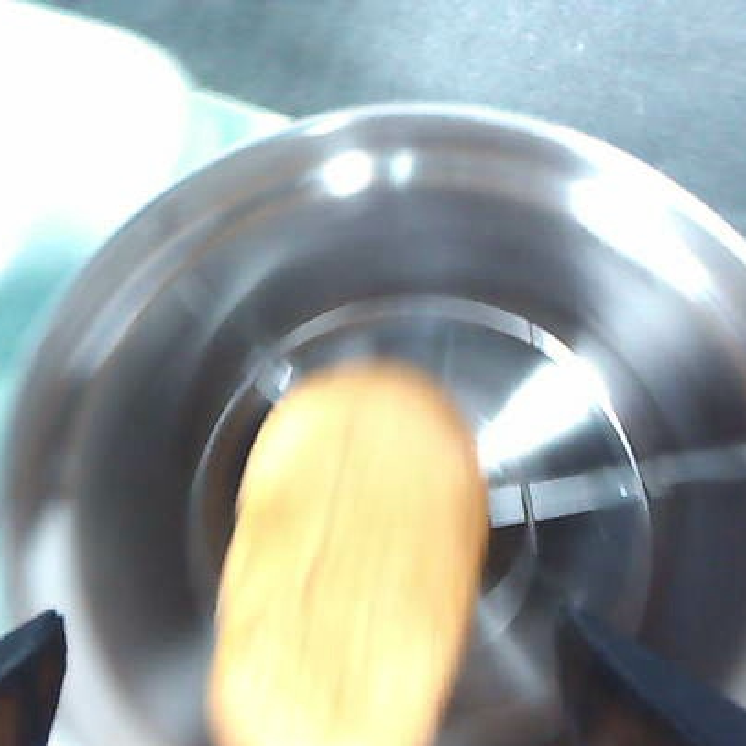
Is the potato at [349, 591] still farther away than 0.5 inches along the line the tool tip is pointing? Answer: yes
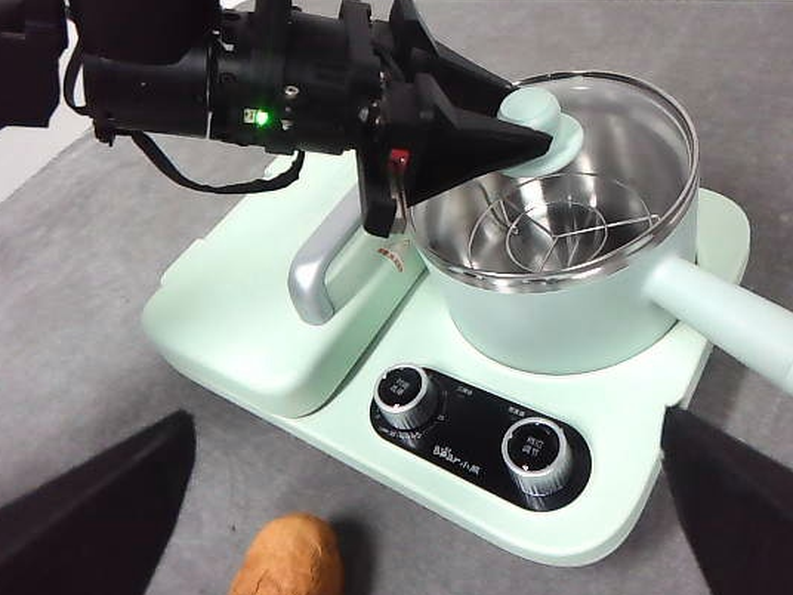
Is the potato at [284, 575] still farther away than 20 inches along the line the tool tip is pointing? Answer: no
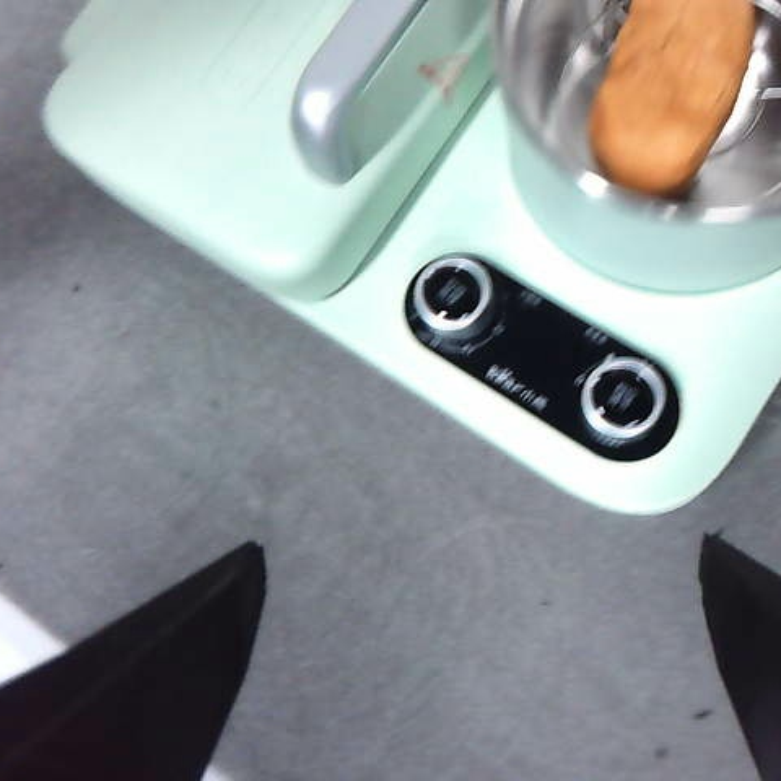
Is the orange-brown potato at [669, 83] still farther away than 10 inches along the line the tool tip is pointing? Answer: no
